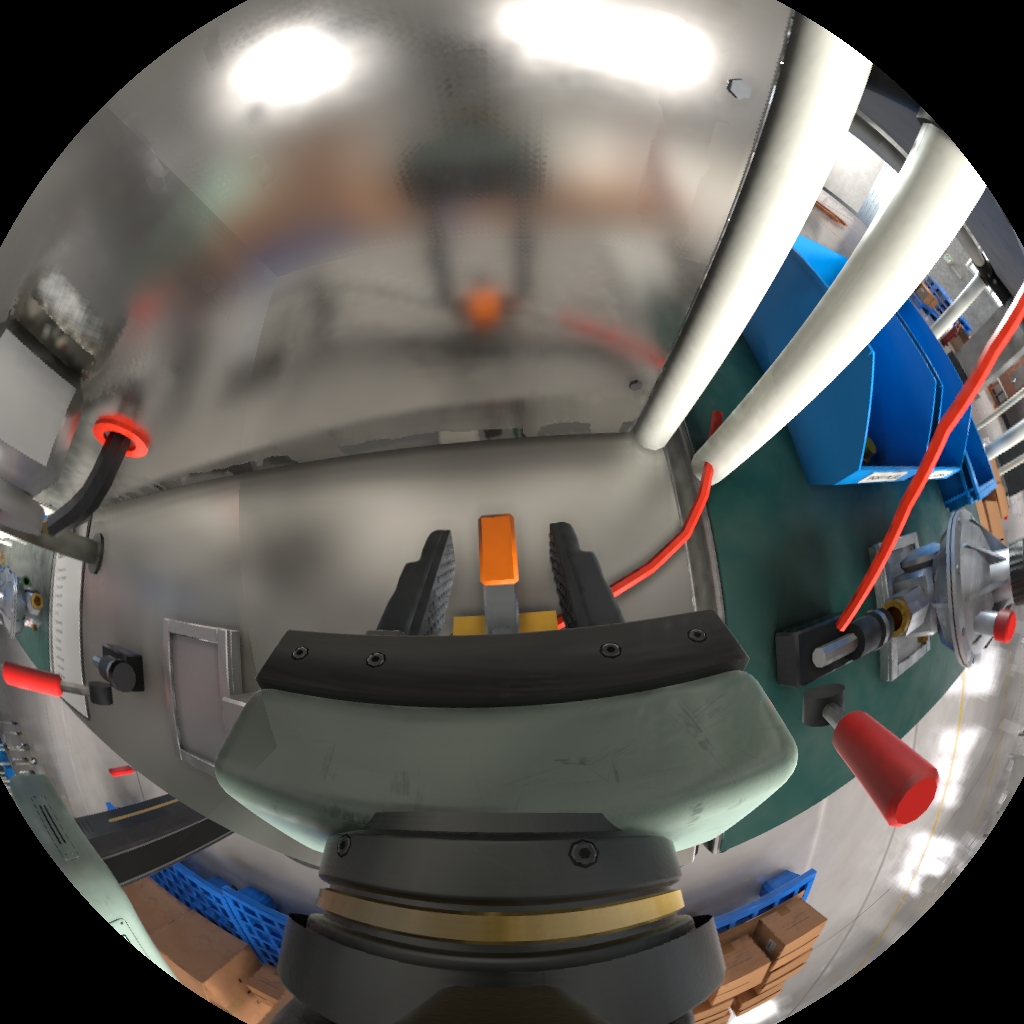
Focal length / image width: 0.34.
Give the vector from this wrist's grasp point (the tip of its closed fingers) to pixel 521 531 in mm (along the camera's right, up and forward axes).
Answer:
(11, 3, 58)

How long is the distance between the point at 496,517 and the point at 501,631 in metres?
0.055

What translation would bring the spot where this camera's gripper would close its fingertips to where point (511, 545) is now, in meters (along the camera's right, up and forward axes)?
(0.005, 0.000, 0.002)

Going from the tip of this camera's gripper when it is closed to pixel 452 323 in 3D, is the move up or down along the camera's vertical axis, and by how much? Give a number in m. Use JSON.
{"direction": "up", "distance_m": 0.099}

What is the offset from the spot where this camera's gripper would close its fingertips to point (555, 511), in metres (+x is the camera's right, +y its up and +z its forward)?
(0.033, 0.016, 0.061)

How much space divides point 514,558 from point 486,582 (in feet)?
0.058

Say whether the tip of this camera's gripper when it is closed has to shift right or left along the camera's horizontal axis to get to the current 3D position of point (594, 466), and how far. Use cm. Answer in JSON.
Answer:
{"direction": "right", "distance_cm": 6.2}

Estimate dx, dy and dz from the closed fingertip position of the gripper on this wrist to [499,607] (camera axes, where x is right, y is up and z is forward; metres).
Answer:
(-0.001, -0.029, -0.005)

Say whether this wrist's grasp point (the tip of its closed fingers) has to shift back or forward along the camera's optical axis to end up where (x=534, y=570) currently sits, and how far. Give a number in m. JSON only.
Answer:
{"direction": "forward", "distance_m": 0.050}

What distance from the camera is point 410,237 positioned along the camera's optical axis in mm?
92

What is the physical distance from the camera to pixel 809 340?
9.8 cm

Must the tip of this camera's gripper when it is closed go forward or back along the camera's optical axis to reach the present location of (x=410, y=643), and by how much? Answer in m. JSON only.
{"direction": "back", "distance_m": 0.091}

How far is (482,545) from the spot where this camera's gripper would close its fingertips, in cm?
1.0

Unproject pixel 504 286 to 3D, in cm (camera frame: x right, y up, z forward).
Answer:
(-0.3, 9.0, 11.9)

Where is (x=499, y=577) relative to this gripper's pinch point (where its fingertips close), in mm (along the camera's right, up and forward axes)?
(-1, -15, -2)

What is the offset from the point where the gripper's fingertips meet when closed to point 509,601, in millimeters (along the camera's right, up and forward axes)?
(4, -26, -4)

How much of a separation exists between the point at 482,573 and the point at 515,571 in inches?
0.62

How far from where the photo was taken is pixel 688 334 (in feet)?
0.461

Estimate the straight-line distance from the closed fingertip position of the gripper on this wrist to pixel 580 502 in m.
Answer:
0.083

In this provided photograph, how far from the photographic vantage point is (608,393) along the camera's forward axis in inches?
7.61
